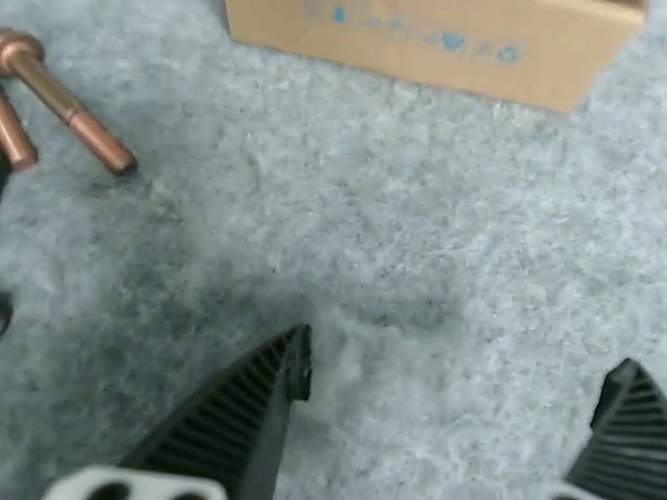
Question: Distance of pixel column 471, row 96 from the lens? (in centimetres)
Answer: approximately 20.6cm

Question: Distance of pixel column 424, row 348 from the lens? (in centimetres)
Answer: approximately 16.1cm

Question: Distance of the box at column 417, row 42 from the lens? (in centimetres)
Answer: approximately 18.5cm

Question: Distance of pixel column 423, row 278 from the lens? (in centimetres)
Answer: approximately 17.0cm

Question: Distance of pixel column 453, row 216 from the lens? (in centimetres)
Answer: approximately 18.2cm

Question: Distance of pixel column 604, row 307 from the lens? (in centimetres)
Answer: approximately 17.4cm

